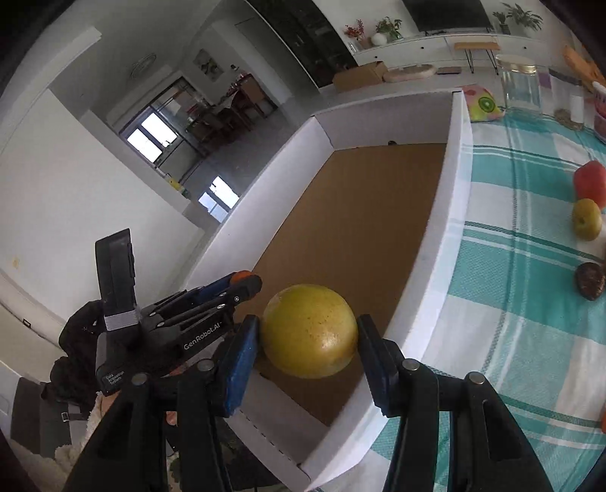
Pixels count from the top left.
gripper opening for the yellow-green fruit at (308, 325): 48 mm
estimated 3D distance, the box at (369, 74) to the yellow-green fruit at (308, 325): 2775 mm
